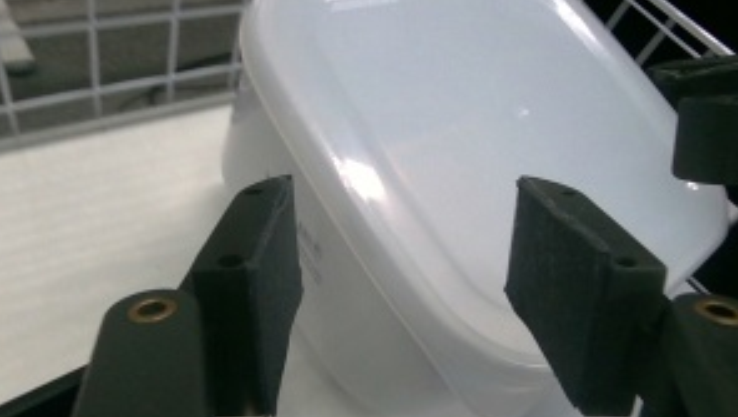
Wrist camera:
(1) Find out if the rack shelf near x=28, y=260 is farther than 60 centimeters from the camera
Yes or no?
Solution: No
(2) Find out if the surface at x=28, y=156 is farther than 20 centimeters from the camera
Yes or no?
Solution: Yes
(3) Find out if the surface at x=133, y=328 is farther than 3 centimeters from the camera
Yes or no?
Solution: Yes
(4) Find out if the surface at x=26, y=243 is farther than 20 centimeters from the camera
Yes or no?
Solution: Yes
